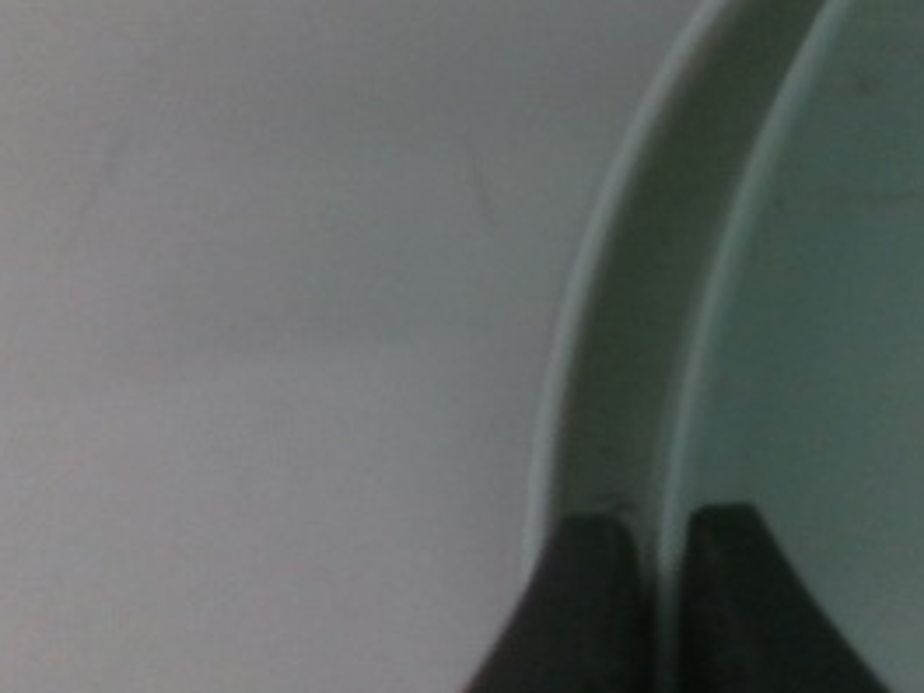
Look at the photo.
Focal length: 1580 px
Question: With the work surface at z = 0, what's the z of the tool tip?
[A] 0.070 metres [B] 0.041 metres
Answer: B

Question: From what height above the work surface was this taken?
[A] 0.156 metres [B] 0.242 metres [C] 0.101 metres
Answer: A

